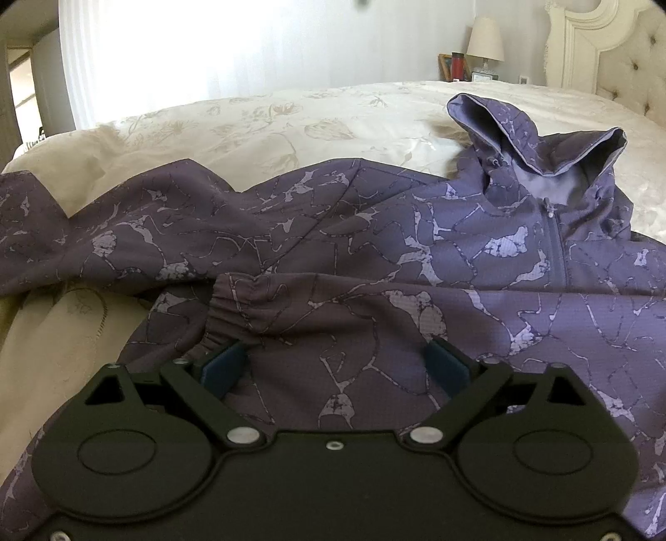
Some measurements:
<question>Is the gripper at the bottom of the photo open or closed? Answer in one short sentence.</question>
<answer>The gripper is open.</answer>
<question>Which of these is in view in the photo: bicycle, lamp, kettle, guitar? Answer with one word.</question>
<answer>Lamp</answer>
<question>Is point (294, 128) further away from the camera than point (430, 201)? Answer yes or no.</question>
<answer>yes</answer>
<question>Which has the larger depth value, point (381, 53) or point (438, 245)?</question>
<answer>point (381, 53)</answer>
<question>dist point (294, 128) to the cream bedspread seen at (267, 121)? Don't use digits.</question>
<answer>seventy-three millimetres</answer>
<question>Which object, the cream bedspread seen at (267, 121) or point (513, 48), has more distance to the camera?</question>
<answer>point (513, 48)</answer>
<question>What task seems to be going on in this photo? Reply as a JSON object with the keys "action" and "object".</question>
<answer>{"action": "handling or folding", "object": "patterned purple-grey jacket"}</answer>
